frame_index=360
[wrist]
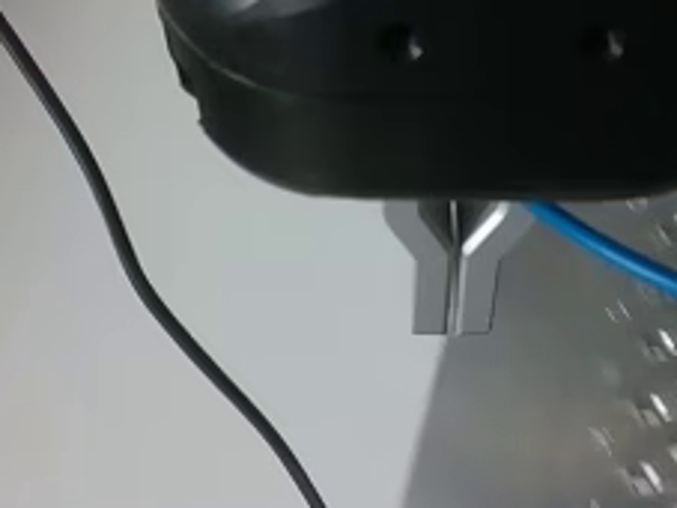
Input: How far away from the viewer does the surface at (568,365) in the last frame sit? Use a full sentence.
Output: The surface at (568,365) in the last frame lies at roughly 10.1 in from the camera.
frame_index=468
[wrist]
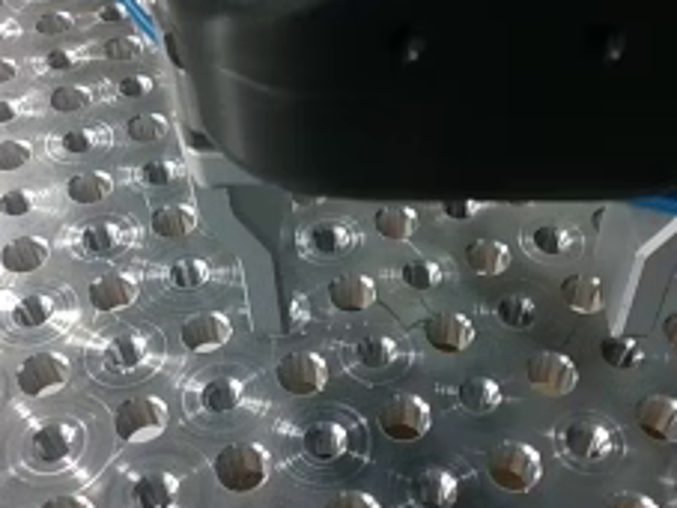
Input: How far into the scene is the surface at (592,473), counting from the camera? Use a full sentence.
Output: The scene depth at the surface at (592,473) is 5.9 in.
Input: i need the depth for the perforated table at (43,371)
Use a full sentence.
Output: The distance from the camera to the perforated table at (43,371) is 6.5 in.
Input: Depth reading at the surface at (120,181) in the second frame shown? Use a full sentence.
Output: The surface at (120,181) in the second frame shown is at a depth of 7.6 in.
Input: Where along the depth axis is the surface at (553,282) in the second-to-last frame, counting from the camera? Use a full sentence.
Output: Judging by eye, the surface at (553,282) in the second-to-last frame is 10.7 in from the camera.
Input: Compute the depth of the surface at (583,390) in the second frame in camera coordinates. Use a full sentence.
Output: The range from the camera to the surface at (583,390) in the second frame is 6.3 in.
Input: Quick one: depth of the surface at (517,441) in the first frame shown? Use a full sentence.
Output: The surface at (517,441) in the first frame shown appears at a camera distance of 9.8 in.
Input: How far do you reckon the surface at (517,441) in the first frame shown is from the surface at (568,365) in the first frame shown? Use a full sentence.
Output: The actual distance between the surface at (517,441) in the first frame shown and the surface at (568,365) in the first frame shown is close to 1.0 in.
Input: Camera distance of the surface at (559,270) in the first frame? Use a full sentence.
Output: The range from the camera to the surface at (559,270) in the first frame is 10.8 in.
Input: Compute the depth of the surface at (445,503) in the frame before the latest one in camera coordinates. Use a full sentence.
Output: Relative to the camera, the surface at (445,503) in the frame before the latest one sits at a depth of 9.7 in.
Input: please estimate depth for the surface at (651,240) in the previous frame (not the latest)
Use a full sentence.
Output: Along the camera's viewing axis, the surface at (651,240) in the previous frame (not the latest) is 10.6 in out.
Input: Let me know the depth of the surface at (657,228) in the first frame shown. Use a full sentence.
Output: The camera is separated from the surface at (657,228) in the first frame shown by 10.7 in.
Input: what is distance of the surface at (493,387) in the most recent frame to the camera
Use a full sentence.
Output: The camera sees the surface at (493,387) in the most recent frame at a depth of 6.3 in.
